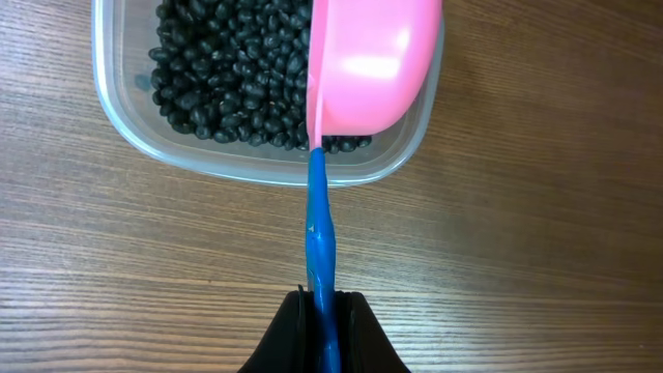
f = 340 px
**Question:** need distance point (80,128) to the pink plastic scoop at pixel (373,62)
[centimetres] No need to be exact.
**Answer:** 20 centimetres

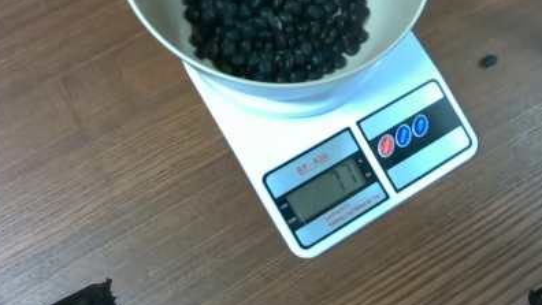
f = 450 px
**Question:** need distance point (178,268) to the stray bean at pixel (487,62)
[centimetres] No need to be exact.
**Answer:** 27 centimetres

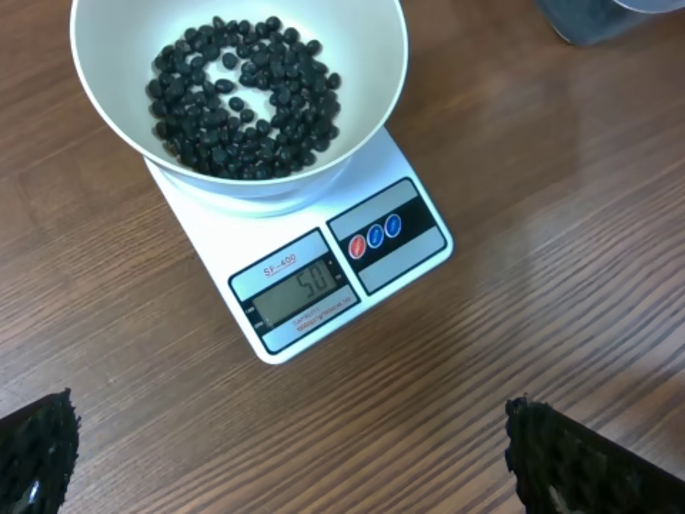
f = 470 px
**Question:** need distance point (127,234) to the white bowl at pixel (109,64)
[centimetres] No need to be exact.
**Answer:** 11 centimetres

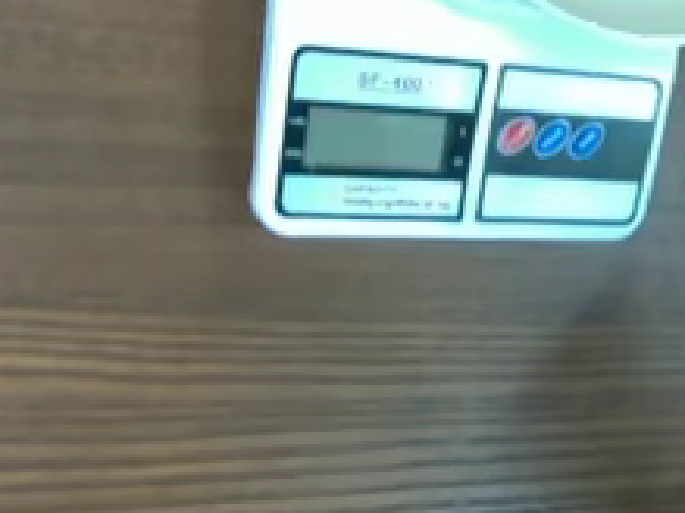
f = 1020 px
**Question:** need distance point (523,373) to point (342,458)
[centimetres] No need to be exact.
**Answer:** 8 centimetres

